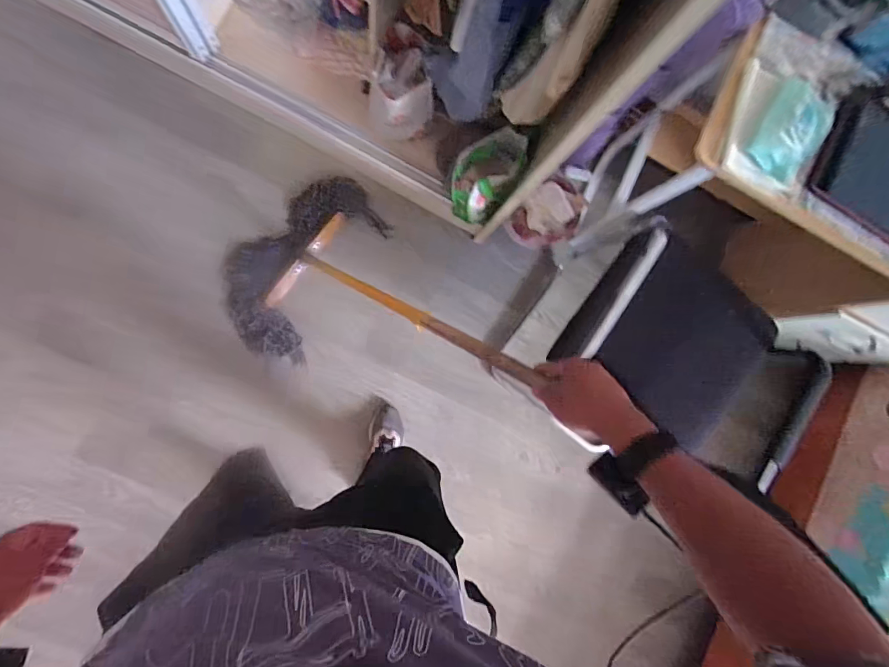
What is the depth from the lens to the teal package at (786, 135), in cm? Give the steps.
Edges: (799, 77), (754, 183)
Real size parallel to the image plane ~ 23.1 cm
Apparent size = sqrt((799 - 754)**2 + (183 - 77)**2) = 115 px
Focal length ~ 440 px
Depth = focal length * real size / apparent size = 440 * 23.1 / 115 = 88.4 cm
